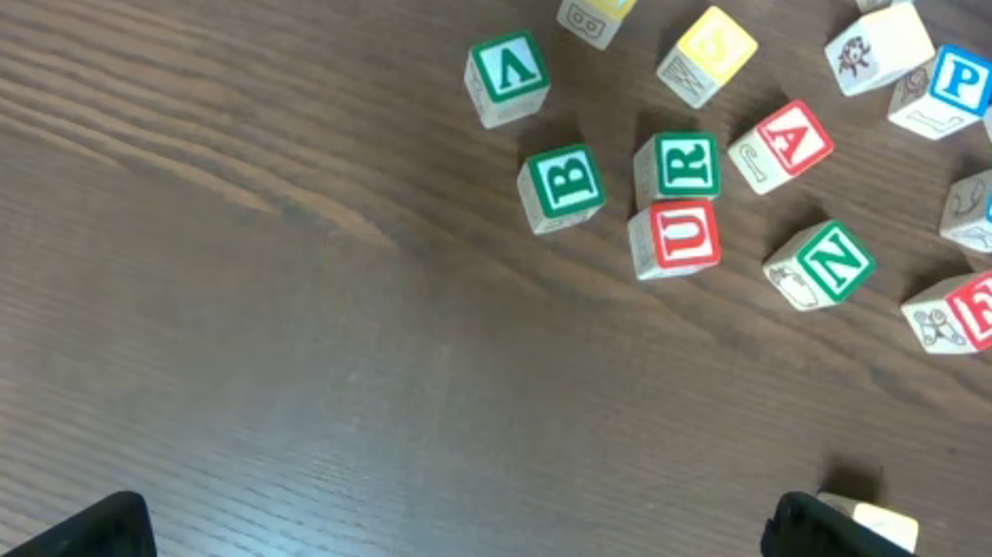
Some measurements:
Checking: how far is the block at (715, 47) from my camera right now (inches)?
~12.7 inches
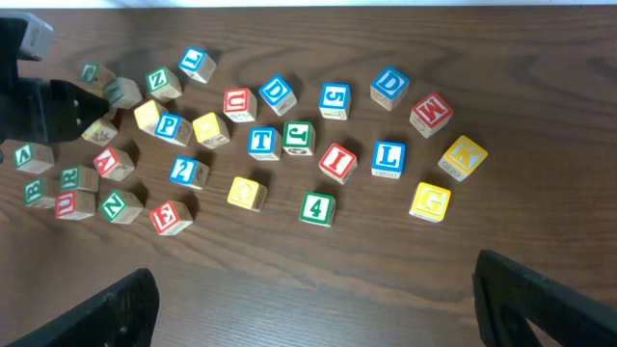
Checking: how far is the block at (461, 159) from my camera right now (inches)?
~11.9 inches
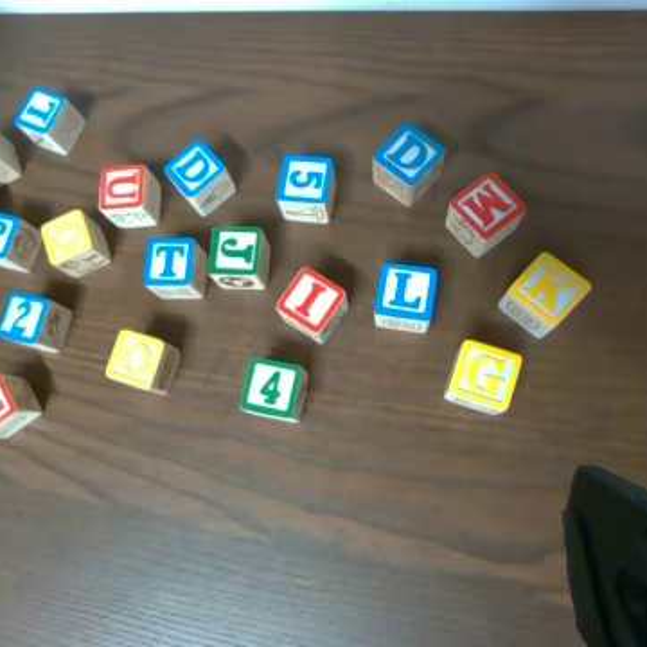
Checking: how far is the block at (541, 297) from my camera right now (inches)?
~11.9 inches
